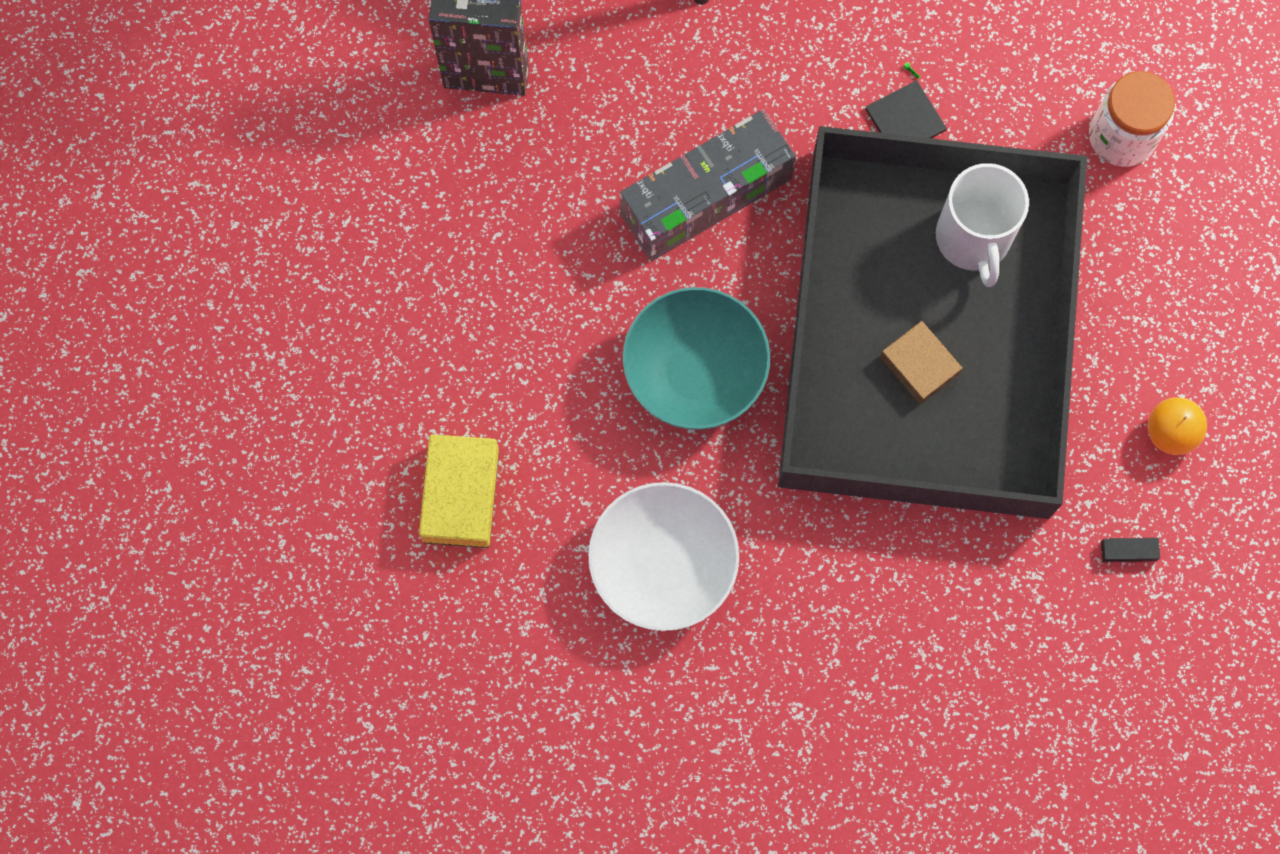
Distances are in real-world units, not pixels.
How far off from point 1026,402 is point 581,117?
1.984 ft

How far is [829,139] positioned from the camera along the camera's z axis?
2342 millimetres

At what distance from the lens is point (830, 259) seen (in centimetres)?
236.1

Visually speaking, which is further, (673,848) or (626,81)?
(626,81)

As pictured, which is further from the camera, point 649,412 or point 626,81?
point 626,81

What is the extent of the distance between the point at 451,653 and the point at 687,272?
0.505 metres

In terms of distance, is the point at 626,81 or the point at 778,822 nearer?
the point at 778,822

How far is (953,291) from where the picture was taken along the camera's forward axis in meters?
2.352

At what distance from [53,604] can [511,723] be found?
51.7 centimetres

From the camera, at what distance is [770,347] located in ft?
7.671

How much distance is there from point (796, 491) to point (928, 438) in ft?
0.521

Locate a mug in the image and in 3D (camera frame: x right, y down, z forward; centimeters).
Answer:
(982, 219), at (39.0, -23.6, 236.9)

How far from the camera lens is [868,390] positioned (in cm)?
232.2

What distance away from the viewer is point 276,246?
93.26 inches

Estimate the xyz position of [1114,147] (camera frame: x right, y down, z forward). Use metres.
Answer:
(0.535, -0.315, 2.348)

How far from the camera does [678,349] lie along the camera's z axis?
2333 millimetres

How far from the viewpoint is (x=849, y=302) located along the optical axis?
2.348 m

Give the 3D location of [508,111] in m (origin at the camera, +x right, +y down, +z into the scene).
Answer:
(-0.152, -0.365, 2.411)
